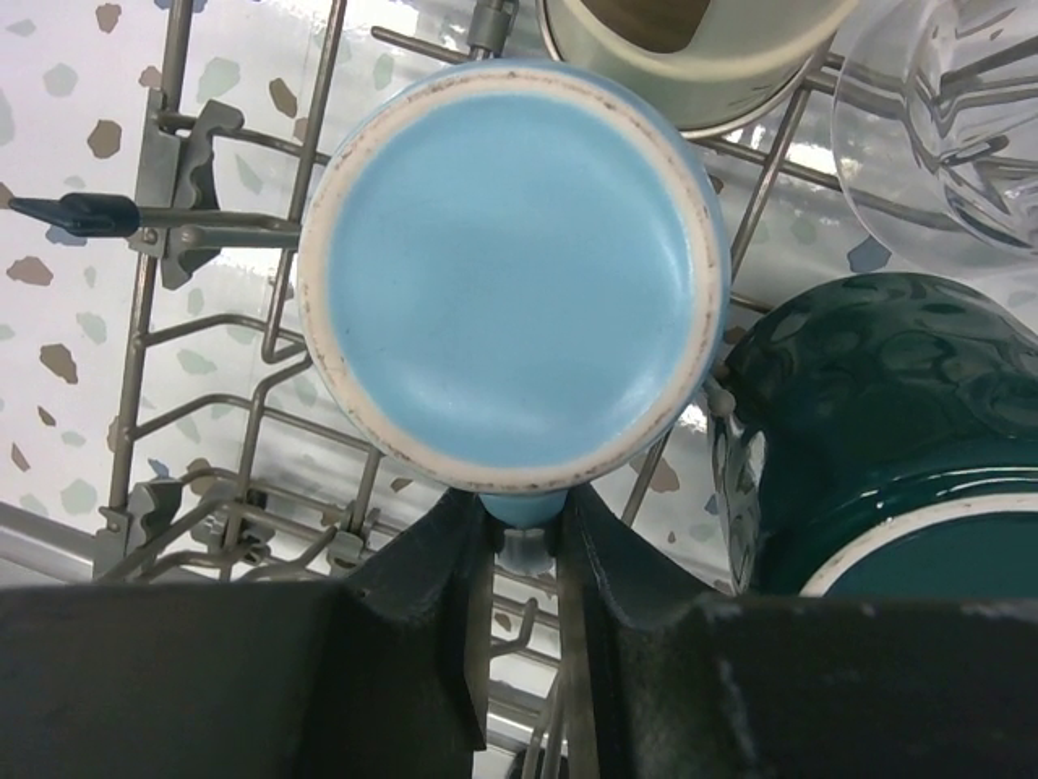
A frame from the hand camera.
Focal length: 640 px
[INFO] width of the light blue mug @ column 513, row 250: 5.8 cm
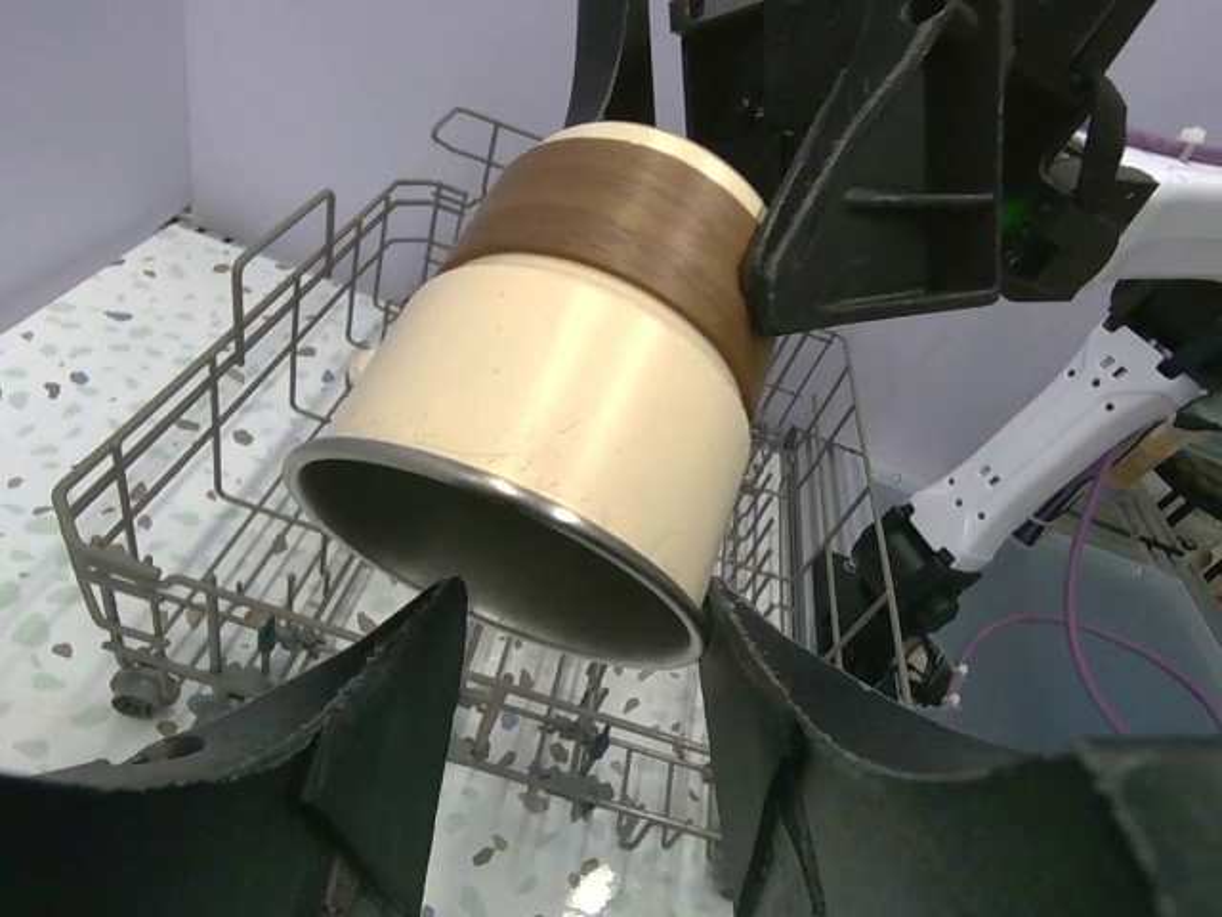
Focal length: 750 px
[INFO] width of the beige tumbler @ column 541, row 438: 6.2 cm
